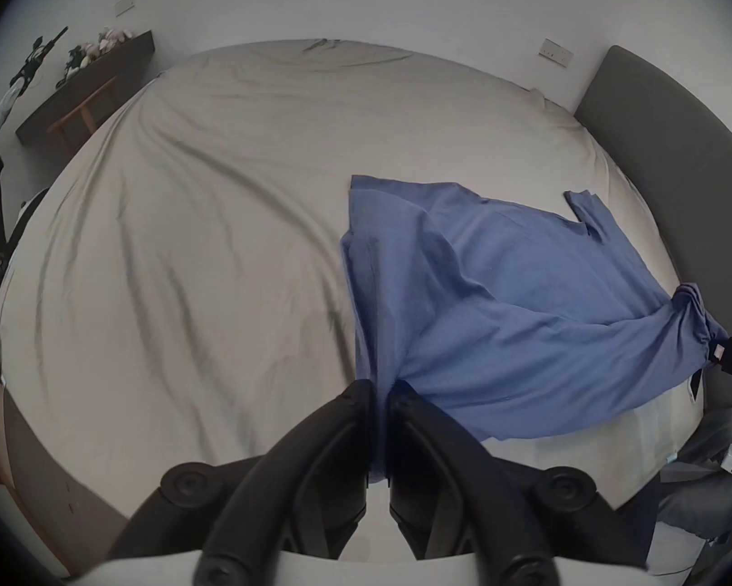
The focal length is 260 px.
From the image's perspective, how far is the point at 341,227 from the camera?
318 millimetres

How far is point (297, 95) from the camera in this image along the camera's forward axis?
0.472 meters

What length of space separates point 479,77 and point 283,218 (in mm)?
1037

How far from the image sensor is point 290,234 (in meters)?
0.306

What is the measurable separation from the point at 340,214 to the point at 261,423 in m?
0.264

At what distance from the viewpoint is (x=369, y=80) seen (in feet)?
1.791

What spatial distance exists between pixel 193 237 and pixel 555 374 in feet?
1.657

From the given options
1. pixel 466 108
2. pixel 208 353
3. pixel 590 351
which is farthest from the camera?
pixel 466 108

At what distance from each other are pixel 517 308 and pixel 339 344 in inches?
8.33

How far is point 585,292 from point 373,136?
454 millimetres

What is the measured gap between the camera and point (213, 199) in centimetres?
32.0

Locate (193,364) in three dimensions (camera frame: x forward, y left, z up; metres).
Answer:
(0.231, 0.185, -0.079)

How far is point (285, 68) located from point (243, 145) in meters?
0.458

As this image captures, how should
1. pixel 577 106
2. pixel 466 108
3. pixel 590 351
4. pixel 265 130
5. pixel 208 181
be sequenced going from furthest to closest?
pixel 577 106 > pixel 466 108 > pixel 265 130 > pixel 208 181 > pixel 590 351

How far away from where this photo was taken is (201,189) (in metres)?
0.326

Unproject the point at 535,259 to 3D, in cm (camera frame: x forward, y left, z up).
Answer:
(32.1, -24.7, 4.5)

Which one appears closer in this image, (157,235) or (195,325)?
(195,325)

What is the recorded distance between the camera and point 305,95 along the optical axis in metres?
0.475

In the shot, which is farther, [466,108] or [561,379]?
[466,108]

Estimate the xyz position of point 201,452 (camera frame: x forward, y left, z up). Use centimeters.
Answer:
(19.6, 16.7, -16.4)

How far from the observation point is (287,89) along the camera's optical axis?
48.6 centimetres

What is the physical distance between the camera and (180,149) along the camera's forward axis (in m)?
0.366

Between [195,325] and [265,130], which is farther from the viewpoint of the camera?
[265,130]
